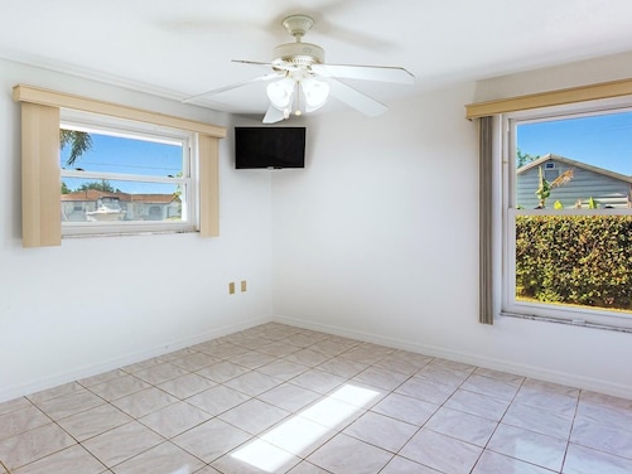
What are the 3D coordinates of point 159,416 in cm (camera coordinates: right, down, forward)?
(-91, 105, 236)

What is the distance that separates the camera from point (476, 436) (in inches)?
89.8

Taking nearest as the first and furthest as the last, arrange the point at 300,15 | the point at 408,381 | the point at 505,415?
the point at 300,15, the point at 505,415, the point at 408,381

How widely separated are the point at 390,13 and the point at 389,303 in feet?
7.89

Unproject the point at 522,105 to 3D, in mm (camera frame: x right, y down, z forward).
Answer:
(1414, -909, 2953)

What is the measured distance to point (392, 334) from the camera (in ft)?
12.3

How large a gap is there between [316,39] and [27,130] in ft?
6.23

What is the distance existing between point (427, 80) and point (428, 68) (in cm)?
24

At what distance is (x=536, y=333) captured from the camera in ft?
10.2

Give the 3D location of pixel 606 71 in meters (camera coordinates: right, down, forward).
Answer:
(1.84, -1.06, 2.78)

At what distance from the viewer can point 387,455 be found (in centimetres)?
207

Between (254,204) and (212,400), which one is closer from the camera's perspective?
(212,400)

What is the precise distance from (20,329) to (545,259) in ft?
12.0

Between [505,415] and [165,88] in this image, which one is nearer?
[505,415]

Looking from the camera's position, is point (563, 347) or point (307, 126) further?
point (307, 126)

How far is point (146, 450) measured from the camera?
6.63 feet

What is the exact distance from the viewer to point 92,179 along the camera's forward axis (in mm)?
3018

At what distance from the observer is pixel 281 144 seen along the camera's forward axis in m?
4.02

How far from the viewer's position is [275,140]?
3999mm

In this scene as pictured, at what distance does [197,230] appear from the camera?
12.3ft

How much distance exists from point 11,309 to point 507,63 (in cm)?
364

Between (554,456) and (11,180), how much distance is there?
11.3 ft

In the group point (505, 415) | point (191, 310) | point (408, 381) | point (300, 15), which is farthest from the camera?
point (191, 310)
